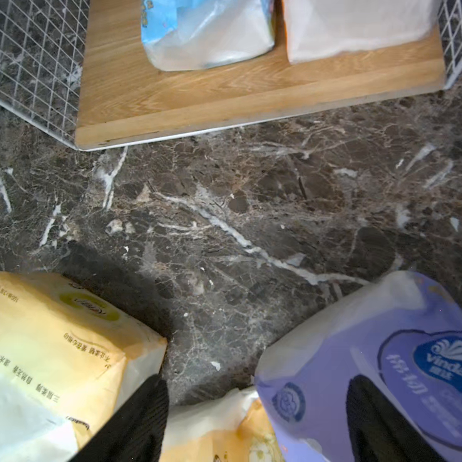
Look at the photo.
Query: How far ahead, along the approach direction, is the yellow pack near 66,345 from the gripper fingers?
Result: approx. 4.9 centimetres
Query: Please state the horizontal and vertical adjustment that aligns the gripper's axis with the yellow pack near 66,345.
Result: left: 11.4 centimetres, down: 3.6 centimetres
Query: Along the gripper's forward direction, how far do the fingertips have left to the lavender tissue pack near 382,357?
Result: approx. 1.6 centimetres
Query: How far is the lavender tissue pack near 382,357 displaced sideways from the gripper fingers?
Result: right: 5.4 centimetres
